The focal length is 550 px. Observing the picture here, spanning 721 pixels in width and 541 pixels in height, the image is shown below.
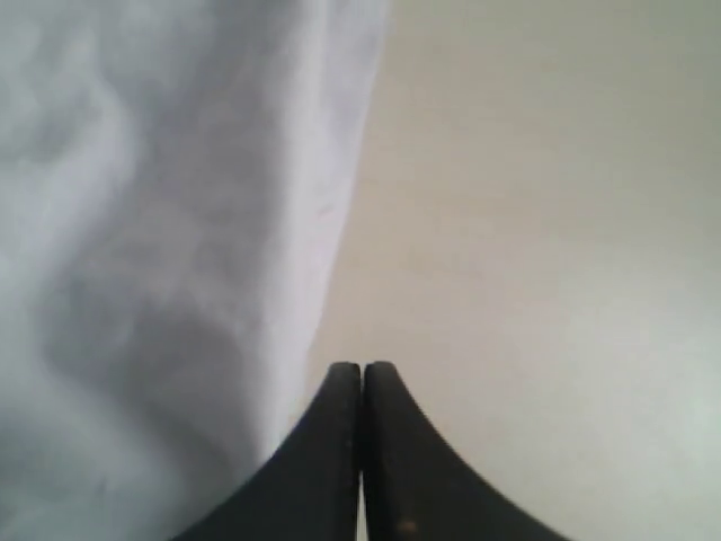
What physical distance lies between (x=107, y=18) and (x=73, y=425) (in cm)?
13.6

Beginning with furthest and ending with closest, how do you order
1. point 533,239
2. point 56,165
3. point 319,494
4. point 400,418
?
1. point 533,239
2. point 56,165
3. point 400,418
4. point 319,494

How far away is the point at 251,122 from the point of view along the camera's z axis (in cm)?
21.1

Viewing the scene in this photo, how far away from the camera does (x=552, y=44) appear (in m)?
0.27

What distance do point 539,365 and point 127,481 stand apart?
0.514 feet

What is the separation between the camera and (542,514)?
0.705 feet

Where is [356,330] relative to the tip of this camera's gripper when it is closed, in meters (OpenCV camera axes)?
(-0.002, -0.003, 0.085)

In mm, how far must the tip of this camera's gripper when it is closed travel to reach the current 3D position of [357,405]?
24

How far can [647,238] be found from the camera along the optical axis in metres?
0.26

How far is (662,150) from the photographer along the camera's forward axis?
275 millimetres

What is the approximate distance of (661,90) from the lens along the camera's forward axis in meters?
0.28

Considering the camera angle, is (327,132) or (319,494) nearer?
(319,494)

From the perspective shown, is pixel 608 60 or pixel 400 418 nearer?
pixel 400 418

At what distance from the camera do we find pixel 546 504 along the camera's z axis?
216 mm

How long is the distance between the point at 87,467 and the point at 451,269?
0.14 metres

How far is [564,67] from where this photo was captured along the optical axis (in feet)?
0.87

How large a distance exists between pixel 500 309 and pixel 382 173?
74 millimetres

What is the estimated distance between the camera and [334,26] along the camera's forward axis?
23.0 centimetres

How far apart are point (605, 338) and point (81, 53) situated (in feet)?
0.76

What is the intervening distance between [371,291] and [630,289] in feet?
0.41

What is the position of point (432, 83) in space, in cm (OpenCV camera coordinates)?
(3.2, -7.1, 24.1)

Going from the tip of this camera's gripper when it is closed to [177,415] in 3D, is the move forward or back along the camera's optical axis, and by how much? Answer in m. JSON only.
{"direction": "forward", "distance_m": 0.059}

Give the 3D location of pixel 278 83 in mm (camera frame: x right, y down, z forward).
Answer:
(-31, -64, 217)

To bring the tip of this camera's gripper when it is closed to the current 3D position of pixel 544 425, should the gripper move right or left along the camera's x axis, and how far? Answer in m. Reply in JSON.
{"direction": "right", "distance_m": 0.073}

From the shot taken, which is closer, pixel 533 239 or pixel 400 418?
pixel 400 418

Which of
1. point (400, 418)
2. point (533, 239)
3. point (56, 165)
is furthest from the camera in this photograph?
point (533, 239)

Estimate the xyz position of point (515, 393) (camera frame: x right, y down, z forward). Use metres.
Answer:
(0.062, 0.057, 0.222)
